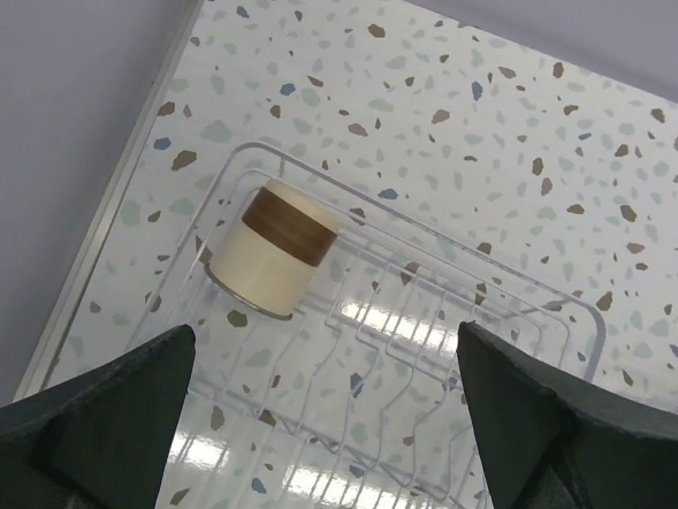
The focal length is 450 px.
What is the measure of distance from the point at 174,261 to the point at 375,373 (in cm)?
20.8

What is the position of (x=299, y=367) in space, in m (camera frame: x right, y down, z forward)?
(-0.035, 0.102, 0.406)

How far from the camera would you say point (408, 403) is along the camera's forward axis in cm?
41.2

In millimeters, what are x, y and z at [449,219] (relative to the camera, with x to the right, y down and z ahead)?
(110, -35, 445)

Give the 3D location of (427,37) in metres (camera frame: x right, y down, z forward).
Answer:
(0.095, -0.232, 0.475)

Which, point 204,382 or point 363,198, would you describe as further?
point 363,198

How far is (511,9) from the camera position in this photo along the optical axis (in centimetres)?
46.8

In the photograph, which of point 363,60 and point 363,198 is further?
point 363,60

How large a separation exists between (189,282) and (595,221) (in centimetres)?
41.4

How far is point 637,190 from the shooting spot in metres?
0.476

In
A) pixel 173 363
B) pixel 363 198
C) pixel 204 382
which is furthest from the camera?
pixel 363 198

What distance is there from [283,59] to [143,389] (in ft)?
1.343

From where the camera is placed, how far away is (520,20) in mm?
477

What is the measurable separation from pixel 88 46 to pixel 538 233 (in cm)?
43.7

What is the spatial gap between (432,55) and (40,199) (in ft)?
1.284

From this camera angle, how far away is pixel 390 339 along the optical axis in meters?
0.416

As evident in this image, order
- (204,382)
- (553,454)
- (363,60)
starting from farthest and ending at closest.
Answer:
(363,60) → (204,382) → (553,454)

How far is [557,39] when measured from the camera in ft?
1.591

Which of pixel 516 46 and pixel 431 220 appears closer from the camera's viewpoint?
pixel 431 220

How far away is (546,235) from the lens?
45.5cm

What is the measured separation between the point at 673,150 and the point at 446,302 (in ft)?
1.064

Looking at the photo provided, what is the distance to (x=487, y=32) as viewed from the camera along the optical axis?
0.486 meters

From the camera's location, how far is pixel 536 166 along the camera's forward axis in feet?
1.529
